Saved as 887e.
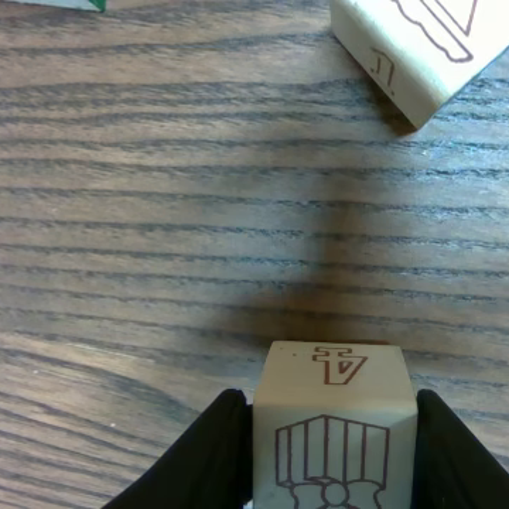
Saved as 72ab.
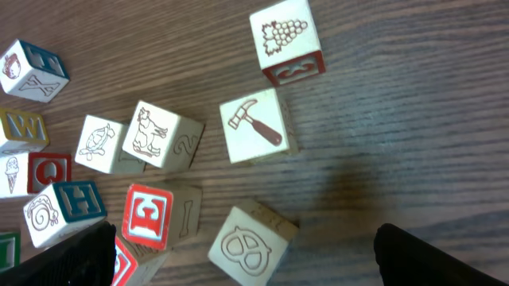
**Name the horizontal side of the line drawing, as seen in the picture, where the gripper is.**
right

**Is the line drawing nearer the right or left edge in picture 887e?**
right

